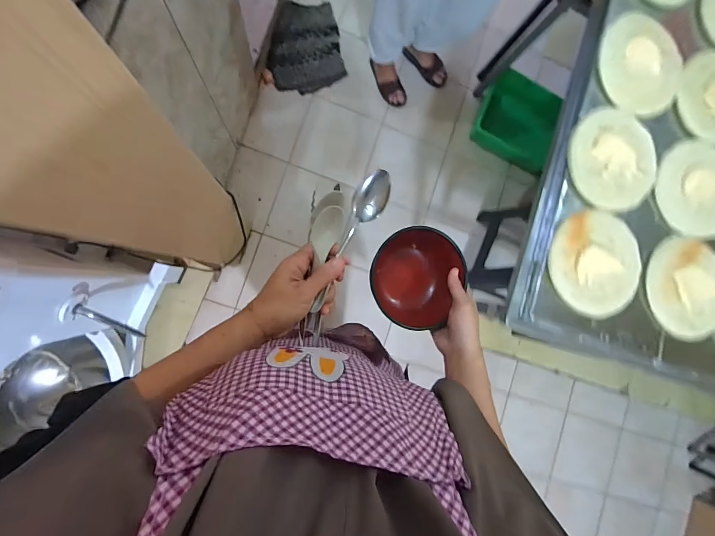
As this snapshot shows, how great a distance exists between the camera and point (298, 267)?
0.36 meters

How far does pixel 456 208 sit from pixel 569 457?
123.2 centimetres

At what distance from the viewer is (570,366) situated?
154.4cm

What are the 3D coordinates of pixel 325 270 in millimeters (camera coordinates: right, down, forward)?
(-34, 3, 363)

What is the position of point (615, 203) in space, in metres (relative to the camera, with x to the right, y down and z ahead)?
(0.518, -0.129, 0.686)

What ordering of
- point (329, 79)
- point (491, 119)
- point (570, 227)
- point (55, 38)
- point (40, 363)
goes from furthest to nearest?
point (491, 119) → point (329, 79) → point (40, 363) → point (570, 227) → point (55, 38)

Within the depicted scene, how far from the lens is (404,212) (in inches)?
57.35

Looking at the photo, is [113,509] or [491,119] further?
[491,119]

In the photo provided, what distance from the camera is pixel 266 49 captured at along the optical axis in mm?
1303

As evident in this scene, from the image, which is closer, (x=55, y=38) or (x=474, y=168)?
(x=55, y=38)

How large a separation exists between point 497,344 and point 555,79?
3.851 feet

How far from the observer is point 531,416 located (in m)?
1.54

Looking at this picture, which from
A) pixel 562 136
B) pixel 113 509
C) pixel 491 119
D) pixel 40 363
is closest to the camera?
pixel 113 509

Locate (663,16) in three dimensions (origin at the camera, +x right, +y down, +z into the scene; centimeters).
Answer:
(68.0, -56.0, 76.1)

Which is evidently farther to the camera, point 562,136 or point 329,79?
point 329,79

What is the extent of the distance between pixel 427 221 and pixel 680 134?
82.1cm

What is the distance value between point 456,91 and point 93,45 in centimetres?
153.2

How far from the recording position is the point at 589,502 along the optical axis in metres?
1.52

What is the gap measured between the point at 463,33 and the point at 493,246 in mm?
729

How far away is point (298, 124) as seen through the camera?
139.6 cm

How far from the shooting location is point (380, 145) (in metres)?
1.45

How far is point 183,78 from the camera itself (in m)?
0.74

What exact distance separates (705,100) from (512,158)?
0.74 m
